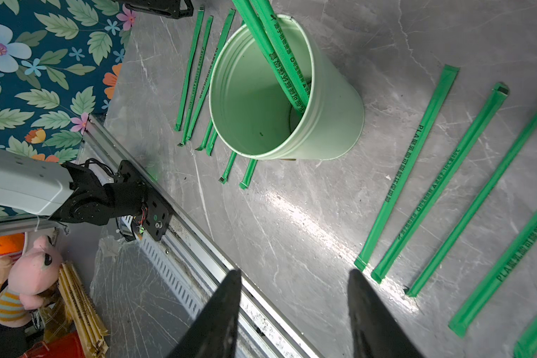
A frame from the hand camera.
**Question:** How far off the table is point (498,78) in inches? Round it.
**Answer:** Its height is 0 inches.

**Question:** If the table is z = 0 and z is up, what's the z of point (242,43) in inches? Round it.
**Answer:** It's 6 inches up.

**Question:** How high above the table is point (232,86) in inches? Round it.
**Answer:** It's 5 inches up.

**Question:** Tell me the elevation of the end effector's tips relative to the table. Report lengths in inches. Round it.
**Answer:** The drop is 9 inches.

